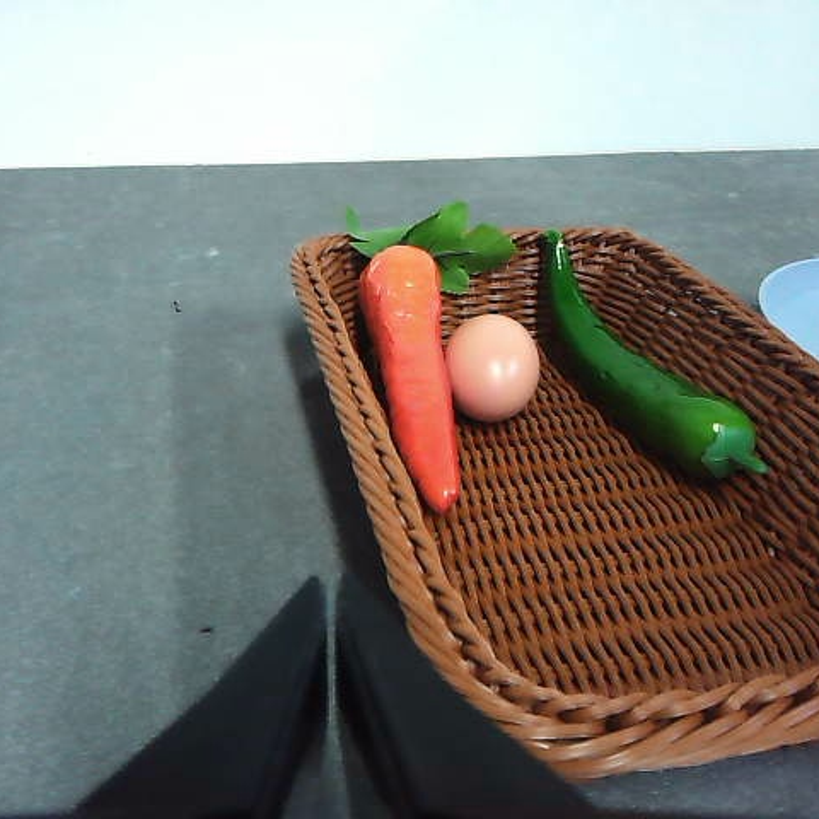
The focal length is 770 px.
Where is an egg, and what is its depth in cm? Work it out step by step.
Pixel: (490, 367)
Endpoints: (449, 376), (539, 358)
Size in pixels = √((539 − 449)² + (376 − 358)²) = 92 px
Actual size ≈ 4.2 cm
Distance from the camera = focal length × actual size ÷ size in pixels = 770 × 4.2 ÷ 92 = 35.2 cm
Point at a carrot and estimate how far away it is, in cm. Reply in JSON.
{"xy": [413, 367], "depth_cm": 33.0}
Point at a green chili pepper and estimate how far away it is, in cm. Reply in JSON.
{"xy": [635, 384], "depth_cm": 34.2}
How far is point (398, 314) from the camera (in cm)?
34.8
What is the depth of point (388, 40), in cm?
68.5
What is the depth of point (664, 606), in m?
0.269
